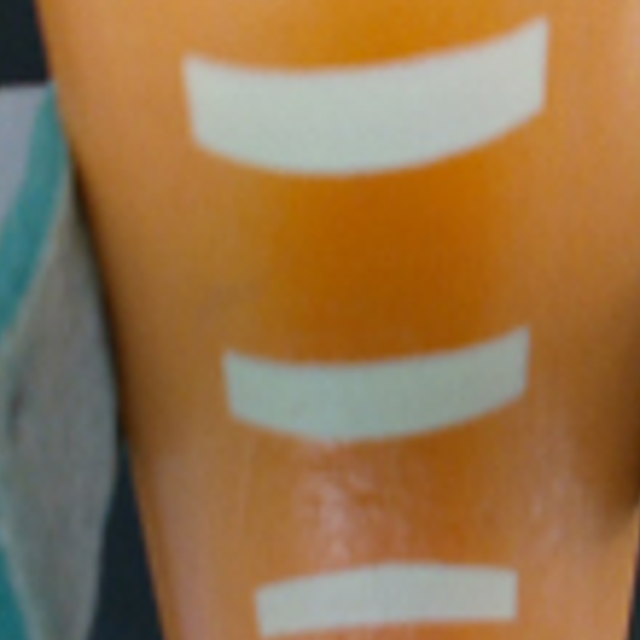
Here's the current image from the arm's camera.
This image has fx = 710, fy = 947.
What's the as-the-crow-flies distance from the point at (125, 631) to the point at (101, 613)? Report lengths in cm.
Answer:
approx. 1 centimeter
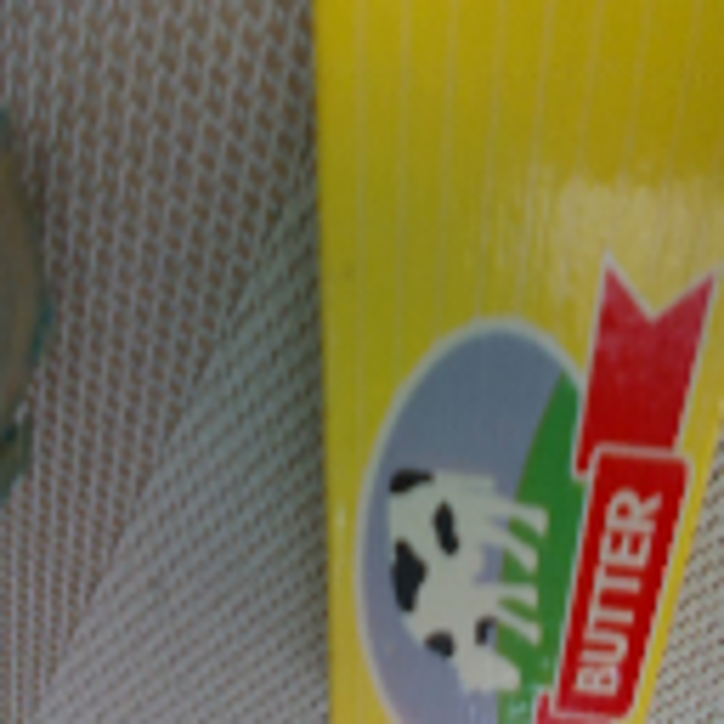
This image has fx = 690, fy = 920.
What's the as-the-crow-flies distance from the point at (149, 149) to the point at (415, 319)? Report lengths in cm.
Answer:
approx. 4 centimeters
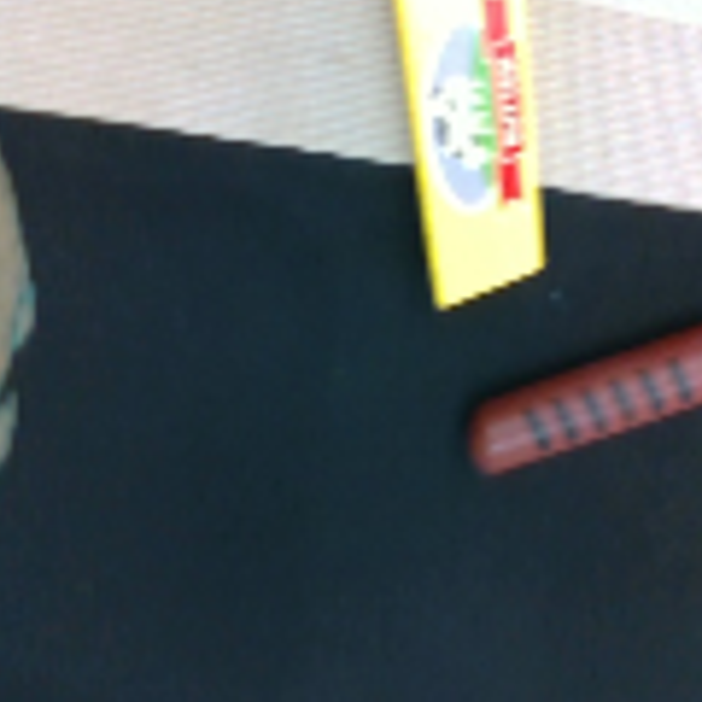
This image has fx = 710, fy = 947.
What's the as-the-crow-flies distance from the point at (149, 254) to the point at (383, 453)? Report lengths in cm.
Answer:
approx. 10 centimeters
